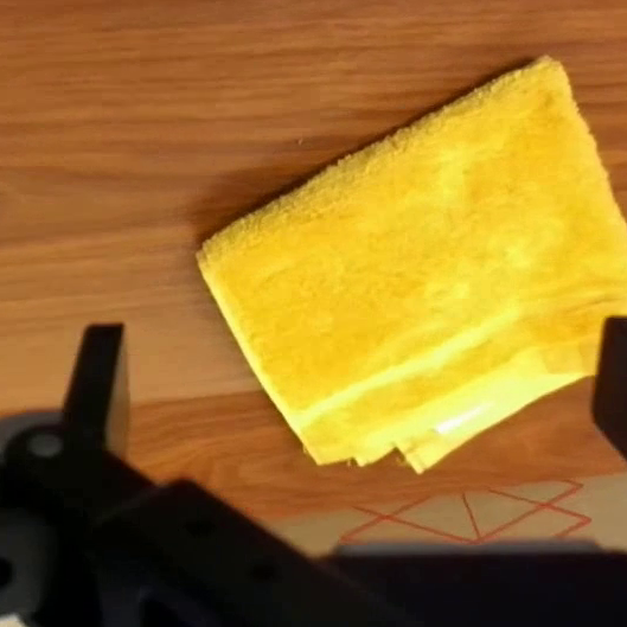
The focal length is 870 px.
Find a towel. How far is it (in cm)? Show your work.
Pixel: (418, 285)
Endpoints: (262, 383), (609, 184)
Size in pixels = √((609 − 262)² + (383 − 184)²) = 400 px
Real size ≈ 18.7 cm
Distance = focal length × real size / size in pixels = 870 × 18.7 / 400 = 40.7 cm
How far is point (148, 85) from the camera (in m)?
0.366
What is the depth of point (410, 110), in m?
0.388
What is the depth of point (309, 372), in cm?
43.5
